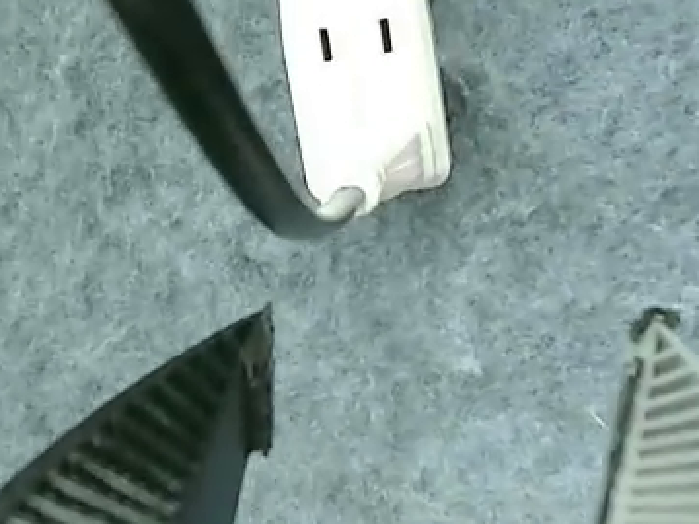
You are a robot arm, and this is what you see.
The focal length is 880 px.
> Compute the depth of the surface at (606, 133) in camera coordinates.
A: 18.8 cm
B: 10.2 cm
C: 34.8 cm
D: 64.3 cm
A
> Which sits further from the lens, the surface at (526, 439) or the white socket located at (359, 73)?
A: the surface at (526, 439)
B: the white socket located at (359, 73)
A
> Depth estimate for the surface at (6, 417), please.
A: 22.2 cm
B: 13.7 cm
A
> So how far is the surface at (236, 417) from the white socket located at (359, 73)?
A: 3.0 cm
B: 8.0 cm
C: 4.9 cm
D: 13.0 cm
B
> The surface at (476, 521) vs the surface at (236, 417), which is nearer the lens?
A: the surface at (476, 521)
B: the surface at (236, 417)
B
